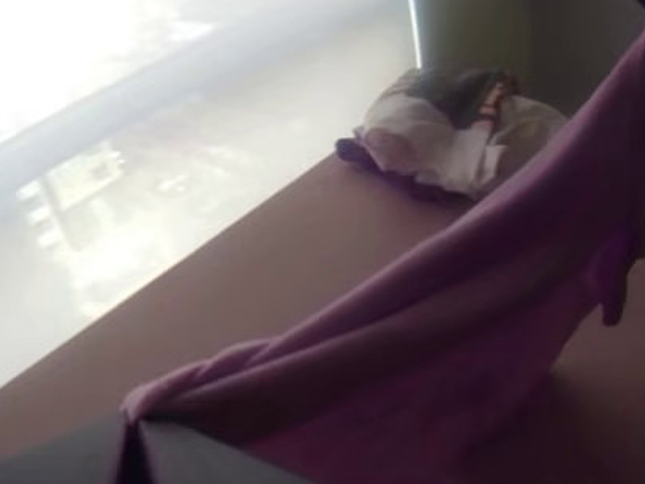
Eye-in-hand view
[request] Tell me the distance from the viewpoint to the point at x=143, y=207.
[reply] 83.5 cm
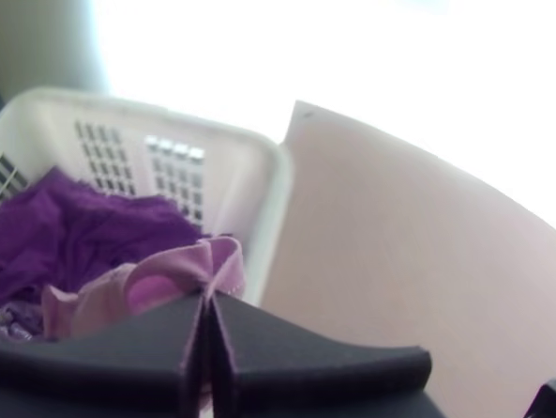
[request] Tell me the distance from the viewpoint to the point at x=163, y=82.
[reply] 61.2 cm
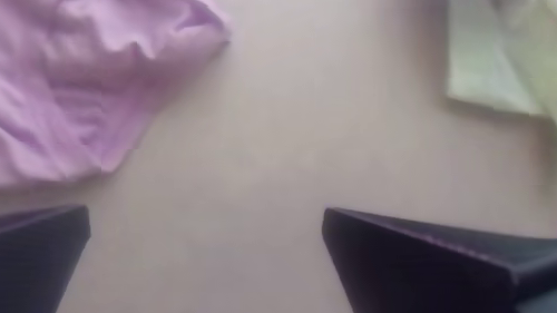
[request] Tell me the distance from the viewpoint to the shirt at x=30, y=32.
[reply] 19.7 cm
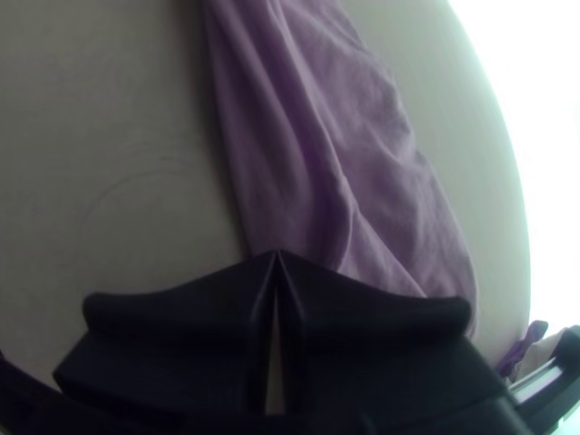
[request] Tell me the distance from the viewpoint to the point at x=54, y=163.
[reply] 9.6 cm
